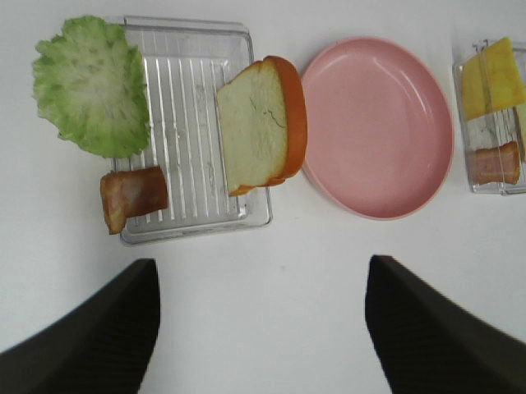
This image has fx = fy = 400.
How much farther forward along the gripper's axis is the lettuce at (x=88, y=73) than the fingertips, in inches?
9 inches forward.
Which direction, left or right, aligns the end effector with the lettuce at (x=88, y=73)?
Looks like left.
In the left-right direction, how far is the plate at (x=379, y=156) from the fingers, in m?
Best guess: 0.14 meters right.
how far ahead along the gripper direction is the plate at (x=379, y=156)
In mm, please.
Around 352 millimeters forward.
